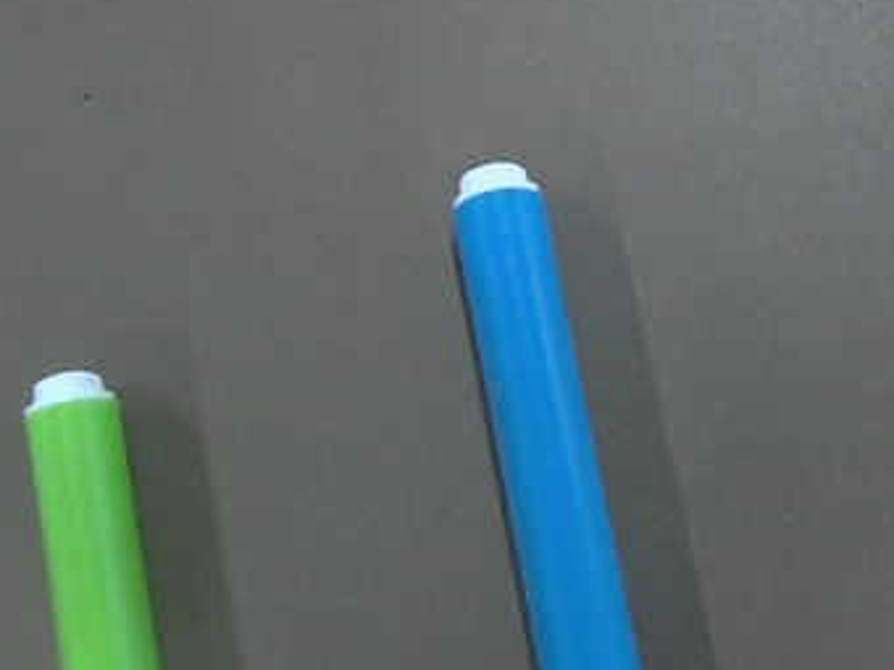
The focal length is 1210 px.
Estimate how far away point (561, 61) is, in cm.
22.6
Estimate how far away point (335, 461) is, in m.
0.21
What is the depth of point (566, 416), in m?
0.20
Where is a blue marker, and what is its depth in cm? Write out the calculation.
Location: (545, 447)
Edge pixels: (507, 507), (600, 488)
Size in pixels = sqrt((600 - 507)^2 + (507 - 488)^2) = 95 px
True size: about 1.5 cm
Distance from the camera = focal length * true size / size in pixels = 1210 * 1.5 / 95 = 19.1 cm
